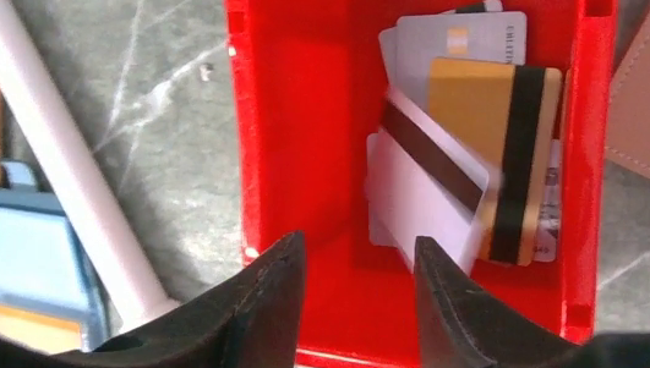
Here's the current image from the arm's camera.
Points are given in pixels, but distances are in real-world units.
distance between pixel x=89, y=73 and pixel x=426, y=356	0.281 meters
pixel x=222, y=161 depth value	0.290 meters
straight-line distance pixel x=257, y=198 to pixel x=606, y=11	0.124 meters
depth of pixel x=89, y=73	0.318 meters
depth to pixel x=257, y=198	0.190 meters
pixel x=528, y=97 depth from viewpoint	0.210 meters
camera-to-pixel x=606, y=11 distance	0.133 meters
